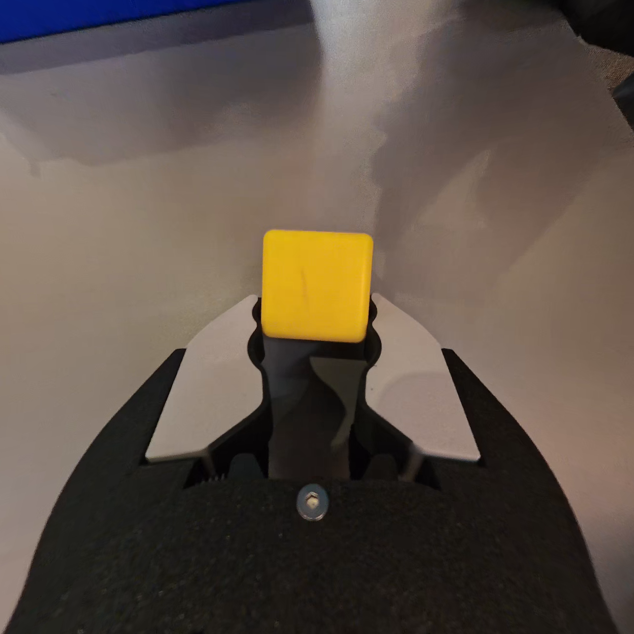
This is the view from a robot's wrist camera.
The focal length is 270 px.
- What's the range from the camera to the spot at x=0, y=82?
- approx. 18.1 cm
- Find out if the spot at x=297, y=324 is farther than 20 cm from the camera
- no
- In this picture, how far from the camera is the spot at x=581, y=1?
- approx. 17.4 cm
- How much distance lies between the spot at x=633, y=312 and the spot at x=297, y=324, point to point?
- approx. 17.9 cm
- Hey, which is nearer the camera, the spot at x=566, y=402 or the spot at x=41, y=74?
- the spot at x=566, y=402
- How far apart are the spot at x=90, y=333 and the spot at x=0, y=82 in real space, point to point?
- approx. 19.5 cm
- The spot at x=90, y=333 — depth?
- approx. 14.5 cm
